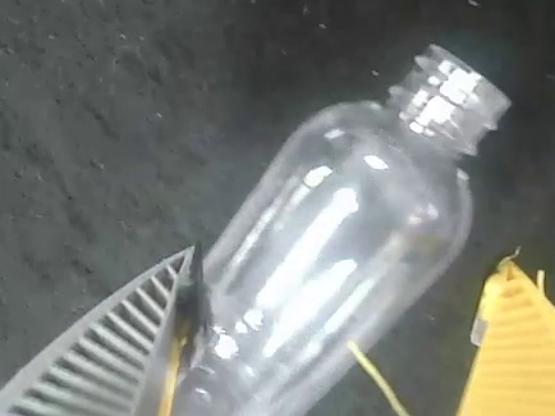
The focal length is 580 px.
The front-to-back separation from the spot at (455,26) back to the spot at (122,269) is 51 mm.
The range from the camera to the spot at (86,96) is 177 mm.
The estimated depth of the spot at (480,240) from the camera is 168 mm.
